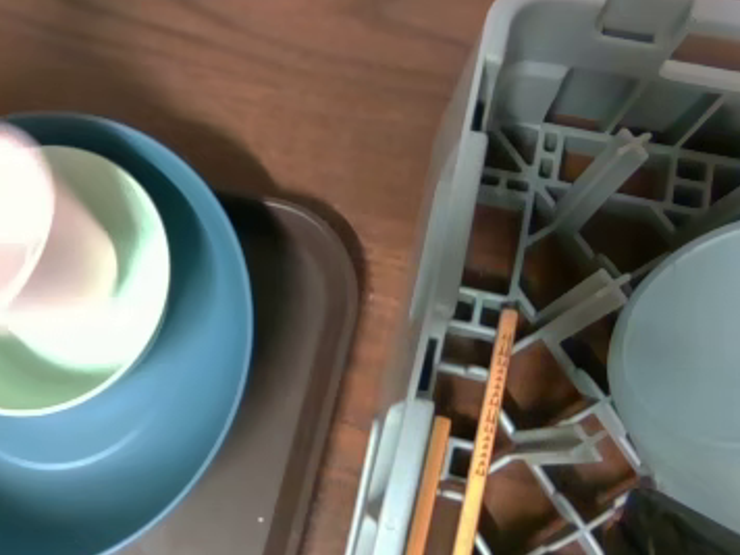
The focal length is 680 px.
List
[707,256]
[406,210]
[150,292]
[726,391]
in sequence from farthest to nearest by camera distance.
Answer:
1. [406,210]
2. [150,292]
3. [707,256]
4. [726,391]

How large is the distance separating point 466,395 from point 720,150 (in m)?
0.161

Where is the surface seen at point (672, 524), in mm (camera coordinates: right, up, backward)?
(38, -32, -91)

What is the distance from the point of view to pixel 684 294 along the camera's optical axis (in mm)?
252

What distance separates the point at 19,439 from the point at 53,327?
6.2 centimetres

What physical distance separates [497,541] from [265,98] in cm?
24.2

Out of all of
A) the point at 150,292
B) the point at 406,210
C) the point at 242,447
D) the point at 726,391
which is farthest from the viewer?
the point at 406,210

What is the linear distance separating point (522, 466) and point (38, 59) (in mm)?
327

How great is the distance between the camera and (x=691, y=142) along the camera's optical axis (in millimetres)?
333

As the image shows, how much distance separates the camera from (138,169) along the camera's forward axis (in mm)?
300

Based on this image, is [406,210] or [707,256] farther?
[406,210]

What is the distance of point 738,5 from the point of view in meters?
0.260

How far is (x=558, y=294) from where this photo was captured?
32.1 cm

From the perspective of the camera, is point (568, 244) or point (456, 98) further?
point (568, 244)

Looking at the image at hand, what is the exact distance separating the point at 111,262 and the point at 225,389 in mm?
74

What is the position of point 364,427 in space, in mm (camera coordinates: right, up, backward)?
(-3, -68, -307)

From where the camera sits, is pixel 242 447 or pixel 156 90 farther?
pixel 156 90

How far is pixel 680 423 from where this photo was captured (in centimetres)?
23.0

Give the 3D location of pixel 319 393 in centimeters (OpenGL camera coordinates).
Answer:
(-2.4, -5.4, -31.1)

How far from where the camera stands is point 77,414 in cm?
30.1

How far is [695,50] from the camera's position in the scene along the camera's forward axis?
0.954ft

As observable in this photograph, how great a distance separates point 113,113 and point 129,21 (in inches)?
2.23

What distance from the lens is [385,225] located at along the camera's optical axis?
0.338m
